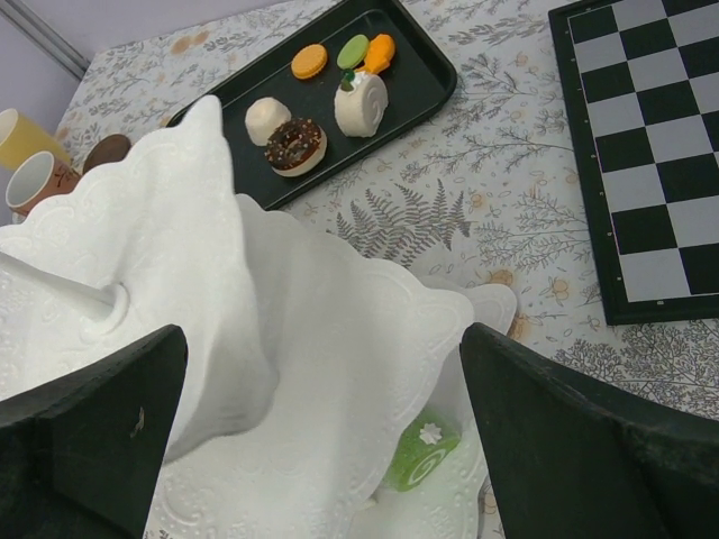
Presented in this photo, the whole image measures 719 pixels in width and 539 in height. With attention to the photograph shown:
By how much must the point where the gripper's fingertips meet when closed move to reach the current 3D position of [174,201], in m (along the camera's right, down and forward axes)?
(-0.056, -0.045, 0.024)

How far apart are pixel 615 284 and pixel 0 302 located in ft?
1.212

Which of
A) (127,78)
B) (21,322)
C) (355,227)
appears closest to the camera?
(21,322)

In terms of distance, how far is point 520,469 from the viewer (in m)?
0.108

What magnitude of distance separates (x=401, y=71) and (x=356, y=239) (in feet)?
0.695

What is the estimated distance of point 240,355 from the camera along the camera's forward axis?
0.499ft

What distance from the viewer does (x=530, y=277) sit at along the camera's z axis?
396 millimetres

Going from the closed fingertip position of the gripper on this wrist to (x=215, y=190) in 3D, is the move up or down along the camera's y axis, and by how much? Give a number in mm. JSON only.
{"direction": "up", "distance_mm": 47}

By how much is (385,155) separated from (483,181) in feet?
0.357

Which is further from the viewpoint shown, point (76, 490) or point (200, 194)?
point (200, 194)

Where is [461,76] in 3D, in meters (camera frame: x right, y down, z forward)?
(0.104, -0.199, 0.511)

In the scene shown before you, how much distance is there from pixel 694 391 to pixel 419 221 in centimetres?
24.1

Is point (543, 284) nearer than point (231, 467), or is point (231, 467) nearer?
point (231, 467)

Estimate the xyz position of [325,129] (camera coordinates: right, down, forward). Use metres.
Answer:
(-0.040, -0.159, 0.552)

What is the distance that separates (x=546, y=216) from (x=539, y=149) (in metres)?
0.068

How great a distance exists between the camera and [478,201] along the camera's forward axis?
44.3 centimetres

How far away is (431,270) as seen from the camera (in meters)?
0.430

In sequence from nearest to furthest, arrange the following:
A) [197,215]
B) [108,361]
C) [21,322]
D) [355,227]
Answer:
[108,361] < [197,215] < [21,322] < [355,227]

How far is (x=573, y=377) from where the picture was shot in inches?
3.99

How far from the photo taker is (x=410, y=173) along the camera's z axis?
1.587 ft

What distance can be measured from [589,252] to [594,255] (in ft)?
0.067

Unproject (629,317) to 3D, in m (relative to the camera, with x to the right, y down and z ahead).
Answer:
(0.181, 0.032, 0.338)

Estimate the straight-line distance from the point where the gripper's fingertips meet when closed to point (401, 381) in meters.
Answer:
0.102

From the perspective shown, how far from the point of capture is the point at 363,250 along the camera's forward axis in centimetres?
46.3

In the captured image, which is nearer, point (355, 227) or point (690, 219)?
point (690, 219)

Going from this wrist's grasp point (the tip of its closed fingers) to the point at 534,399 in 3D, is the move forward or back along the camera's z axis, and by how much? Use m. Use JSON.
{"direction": "back", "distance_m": 0.047}

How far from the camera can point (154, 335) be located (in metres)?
0.127
